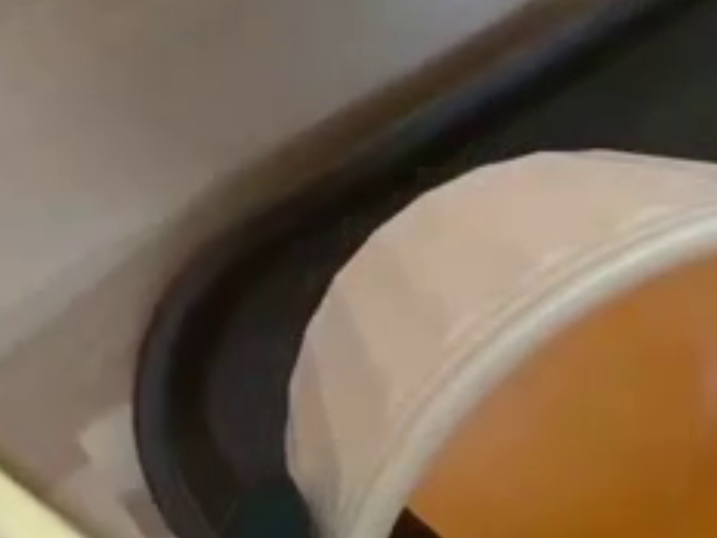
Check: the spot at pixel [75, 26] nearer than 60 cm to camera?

yes

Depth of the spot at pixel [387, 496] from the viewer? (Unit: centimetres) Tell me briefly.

Close to 7.9 cm.

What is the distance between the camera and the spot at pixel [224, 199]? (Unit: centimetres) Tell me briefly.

Depth: 28.1 cm.

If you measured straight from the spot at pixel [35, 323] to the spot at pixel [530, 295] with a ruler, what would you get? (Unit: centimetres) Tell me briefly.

Approximately 22.1 cm.

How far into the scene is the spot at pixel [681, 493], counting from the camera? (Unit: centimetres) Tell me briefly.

It's about 16.6 cm away.

